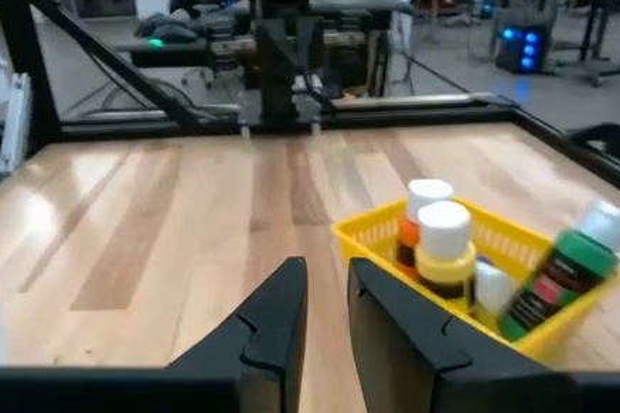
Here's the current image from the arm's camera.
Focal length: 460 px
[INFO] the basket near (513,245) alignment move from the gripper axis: 15 centimeters to the right / 9 centimeters down
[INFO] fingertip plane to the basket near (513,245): 20 centimeters
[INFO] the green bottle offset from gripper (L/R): 16 centimeters to the right
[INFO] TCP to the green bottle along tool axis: 14 centimeters
